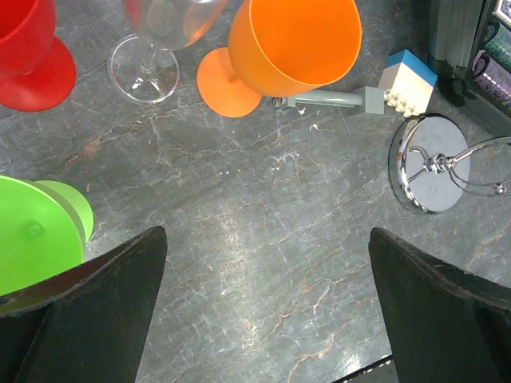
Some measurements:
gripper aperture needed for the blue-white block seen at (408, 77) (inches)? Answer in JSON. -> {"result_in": 2.9}
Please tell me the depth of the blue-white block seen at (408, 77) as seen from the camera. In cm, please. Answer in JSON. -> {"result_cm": 43.9}
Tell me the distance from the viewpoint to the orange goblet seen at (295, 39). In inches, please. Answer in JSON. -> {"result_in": 11.2}
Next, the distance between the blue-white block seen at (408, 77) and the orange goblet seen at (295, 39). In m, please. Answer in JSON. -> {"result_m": 0.218}
